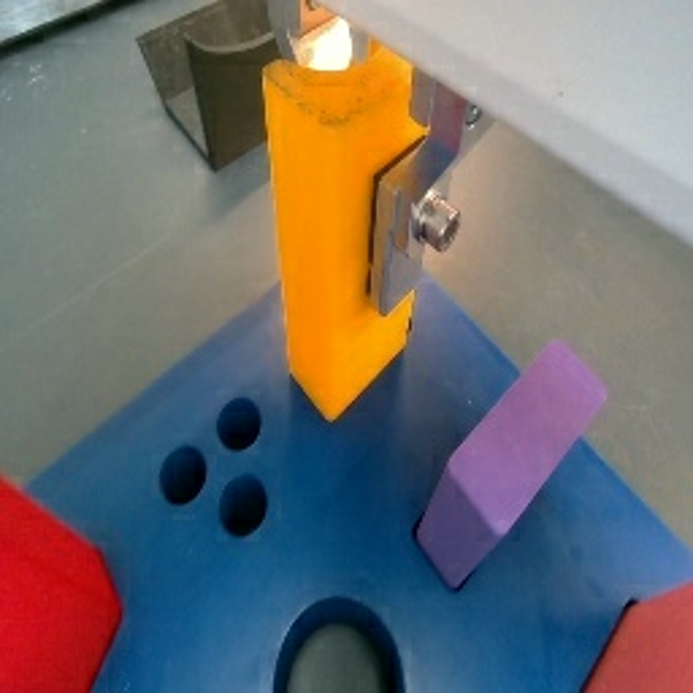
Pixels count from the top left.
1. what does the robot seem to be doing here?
placing shaped blocks into a board
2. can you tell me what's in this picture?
a gripper holds a yellow-orange block over a blue board with holes, with a purple block leaning in the board and red pieces at the lower edges.
3. Measure how far the board @ (299, 542) and the spot at (531, 228) are from each other. Round it.
About 24 centimeters apart.
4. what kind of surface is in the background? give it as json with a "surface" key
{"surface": "plain grey tabletop"}
5. Of the spot at (312, 93) and the board @ (299, 542), which has the smaller depth?
The spot at (312, 93) sits closer.
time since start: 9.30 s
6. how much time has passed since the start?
9.30 s
